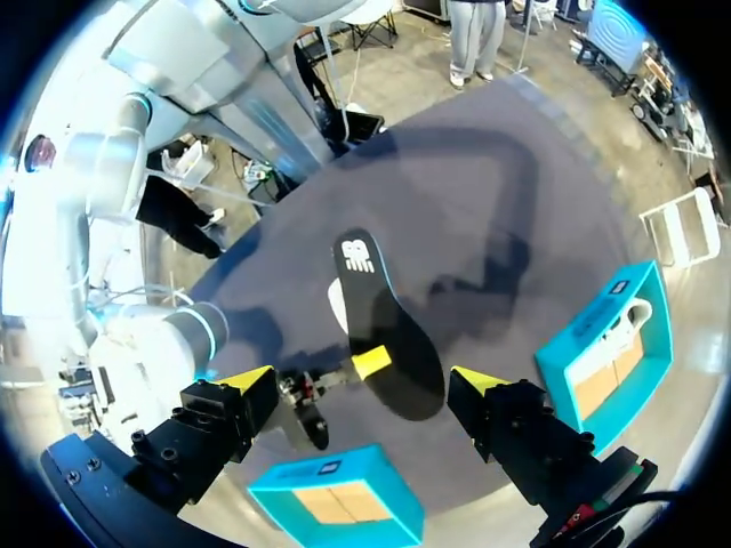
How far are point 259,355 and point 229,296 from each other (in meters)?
0.193

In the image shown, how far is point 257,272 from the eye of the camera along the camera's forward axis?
0.592 metres

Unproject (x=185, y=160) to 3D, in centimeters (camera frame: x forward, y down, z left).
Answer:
(159.6, -111.6, 166.1)

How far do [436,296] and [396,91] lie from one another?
5.513 feet

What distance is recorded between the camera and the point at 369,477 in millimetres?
360

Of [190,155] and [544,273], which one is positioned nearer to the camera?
[544,273]

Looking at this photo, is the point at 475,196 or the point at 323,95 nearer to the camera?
the point at 475,196

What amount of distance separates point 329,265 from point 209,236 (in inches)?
62.88

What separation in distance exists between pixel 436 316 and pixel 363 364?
278mm

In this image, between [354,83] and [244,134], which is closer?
[244,134]

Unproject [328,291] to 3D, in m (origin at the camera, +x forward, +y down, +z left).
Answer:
(0.538, 0.027, 0.079)

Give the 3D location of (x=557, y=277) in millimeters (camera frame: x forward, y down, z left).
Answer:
(412, -4, -434)

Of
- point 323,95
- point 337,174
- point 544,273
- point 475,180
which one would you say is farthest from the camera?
point 323,95

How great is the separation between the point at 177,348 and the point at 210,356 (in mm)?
77

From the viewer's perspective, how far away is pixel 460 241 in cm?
47.6

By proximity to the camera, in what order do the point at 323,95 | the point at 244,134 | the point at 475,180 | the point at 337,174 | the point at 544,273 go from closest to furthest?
the point at 544,273, the point at 475,180, the point at 337,174, the point at 244,134, the point at 323,95

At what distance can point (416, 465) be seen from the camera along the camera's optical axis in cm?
45.0

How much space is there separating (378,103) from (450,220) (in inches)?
57.71

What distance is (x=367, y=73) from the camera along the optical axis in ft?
4.793

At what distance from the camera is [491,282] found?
45.4 cm

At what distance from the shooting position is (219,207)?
163.3 centimetres

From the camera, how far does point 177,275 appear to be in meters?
1.734

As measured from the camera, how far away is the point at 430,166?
0.506 metres
